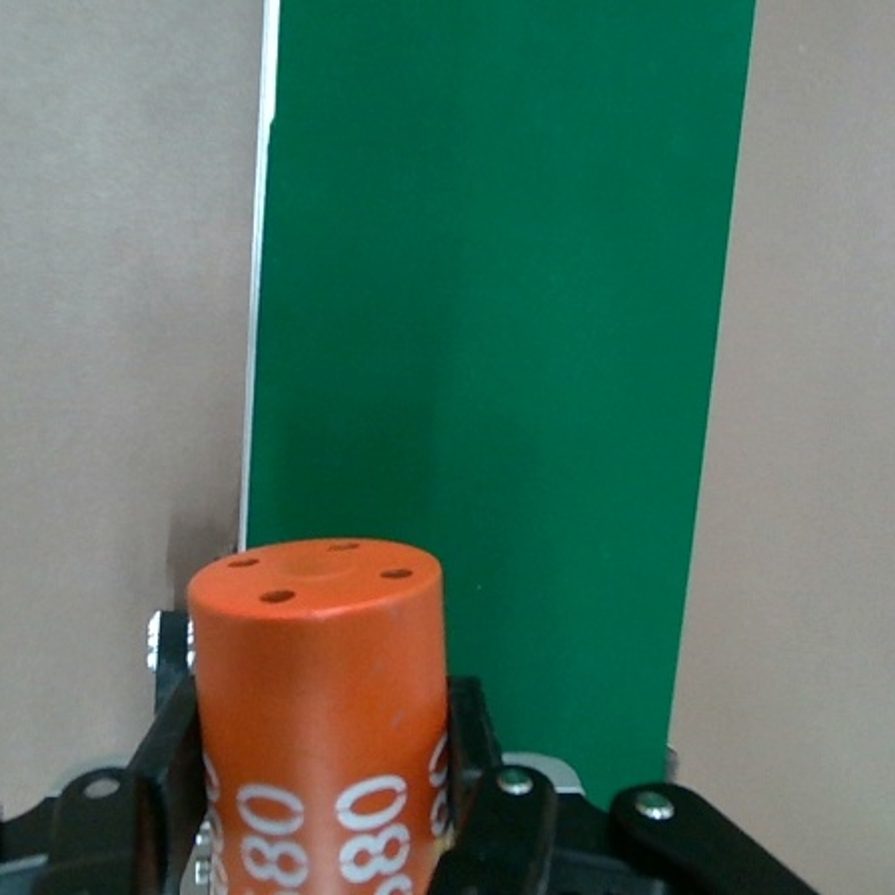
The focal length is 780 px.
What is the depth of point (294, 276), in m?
0.217
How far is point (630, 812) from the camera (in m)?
0.106
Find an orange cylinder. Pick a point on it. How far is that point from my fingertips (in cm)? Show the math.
Where the fingertips would meet: pixel (331, 717), depth: about 16.4 cm
Orange cylinder: pixel (322, 696), depth: about 11.8 cm
Forward = object depth - fingertip depth = 11.8 - 16.4 = -4.6 cm
Right of the fingertips: about 0.2 cm
Down from the fingertips: about -2.1 cm
Straight-line distance = sqrt(forward^2 + right^2 + down^2) = sqrt((-4.6)^2 + 0.2^2 + (-2.1)^2) = 5.1 cm
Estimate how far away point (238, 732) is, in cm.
12.3
